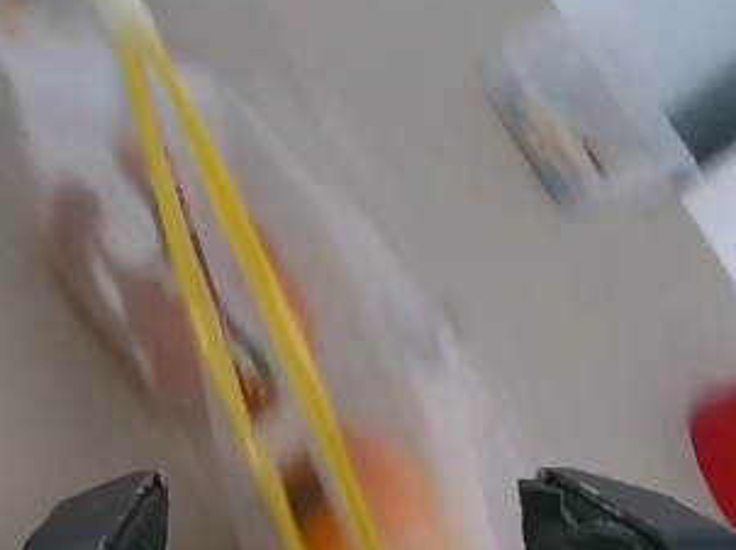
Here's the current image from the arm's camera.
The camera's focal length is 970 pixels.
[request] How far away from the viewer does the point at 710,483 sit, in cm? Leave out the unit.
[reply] 47.5
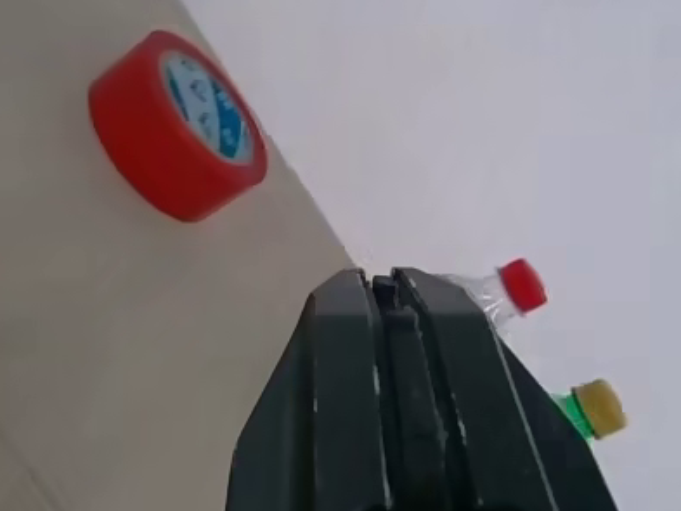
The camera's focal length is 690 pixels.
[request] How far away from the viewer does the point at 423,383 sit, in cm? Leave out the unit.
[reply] 7.0
